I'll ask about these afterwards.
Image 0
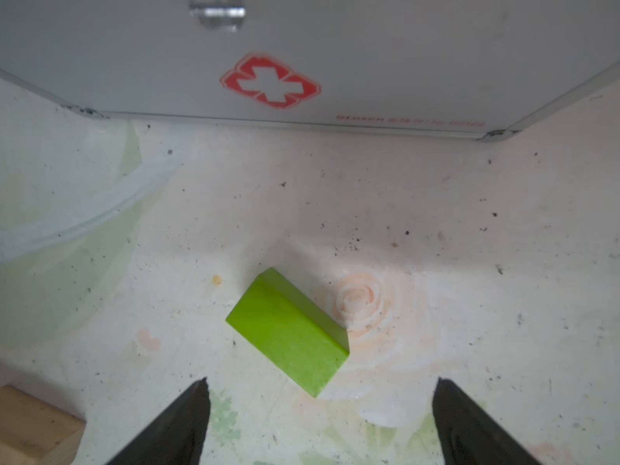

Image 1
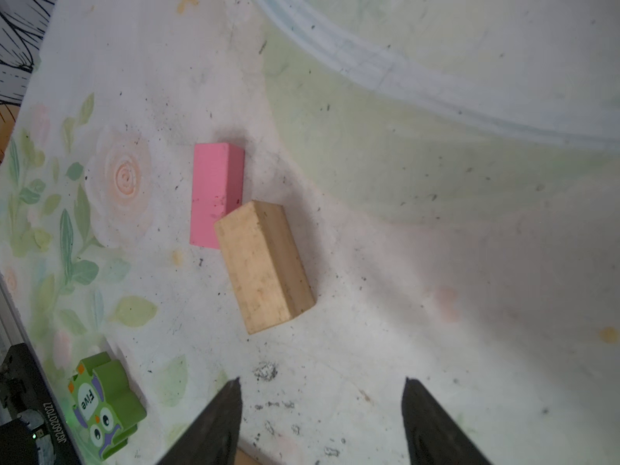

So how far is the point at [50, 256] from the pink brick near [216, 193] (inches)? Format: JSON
{"answer_in": 9.5}
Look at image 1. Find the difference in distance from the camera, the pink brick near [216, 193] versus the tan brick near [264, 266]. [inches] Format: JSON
{"answer_in": 1.2}
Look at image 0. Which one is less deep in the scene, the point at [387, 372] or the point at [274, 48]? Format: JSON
{"answer": "point at [274, 48]"}
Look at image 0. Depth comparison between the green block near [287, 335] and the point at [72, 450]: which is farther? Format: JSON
{"answer": "point at [72, 450]"}
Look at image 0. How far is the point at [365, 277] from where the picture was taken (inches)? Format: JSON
{"answer_in": 6.1}
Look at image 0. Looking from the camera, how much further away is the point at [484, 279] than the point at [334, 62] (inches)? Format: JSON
{"answer_in": 2.2}
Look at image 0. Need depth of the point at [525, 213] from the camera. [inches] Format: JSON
{"answer_in": 5.8}
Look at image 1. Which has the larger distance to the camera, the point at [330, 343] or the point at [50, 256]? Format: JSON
{"answer": "point at [50, 256]"}
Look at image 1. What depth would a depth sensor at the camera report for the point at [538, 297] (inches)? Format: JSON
{"answer_in": 4.2}
